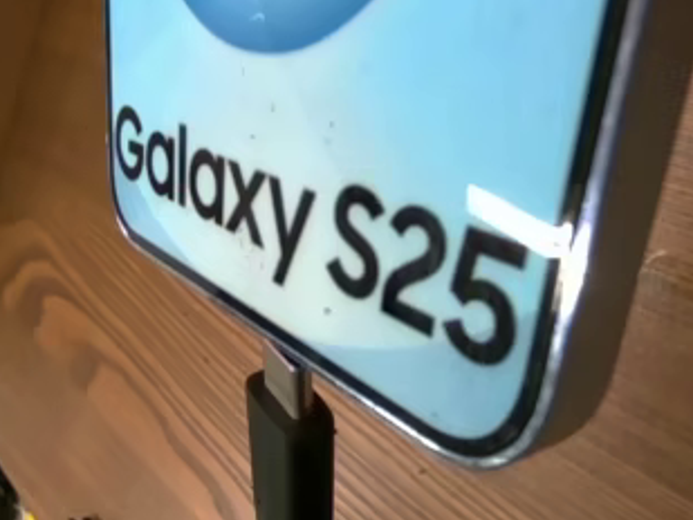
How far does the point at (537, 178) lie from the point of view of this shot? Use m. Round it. That's 0.04 meters.
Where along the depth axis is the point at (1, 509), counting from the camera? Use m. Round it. It's about 2.13 meters away.
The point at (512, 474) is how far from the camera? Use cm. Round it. Depth: 35 centimeters.
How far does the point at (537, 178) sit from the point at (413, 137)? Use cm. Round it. About 1 centimeter.
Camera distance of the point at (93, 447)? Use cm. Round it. Estimated at 59 centimeters.
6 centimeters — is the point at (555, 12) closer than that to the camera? Yes.
